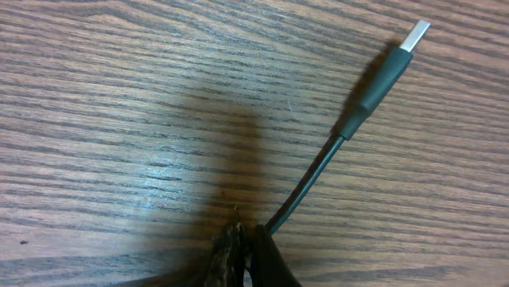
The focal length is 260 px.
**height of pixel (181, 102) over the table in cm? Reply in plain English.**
Its height is 0.0 cm.

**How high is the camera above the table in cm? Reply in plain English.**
The camera is at 9.9 cm.

